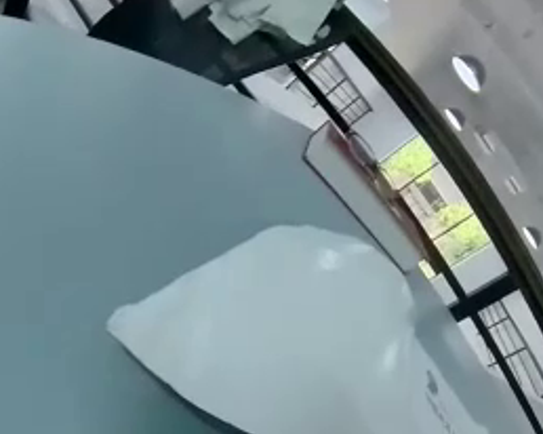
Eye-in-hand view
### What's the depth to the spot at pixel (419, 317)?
~42.9 centimeters

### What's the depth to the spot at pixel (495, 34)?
~414.9 centimeters

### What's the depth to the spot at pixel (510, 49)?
~404.1 centimeters

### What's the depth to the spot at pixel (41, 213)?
~12.1 centimeters

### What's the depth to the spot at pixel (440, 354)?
~39.2 centimeters

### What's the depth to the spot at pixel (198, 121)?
~29.7 centimeters

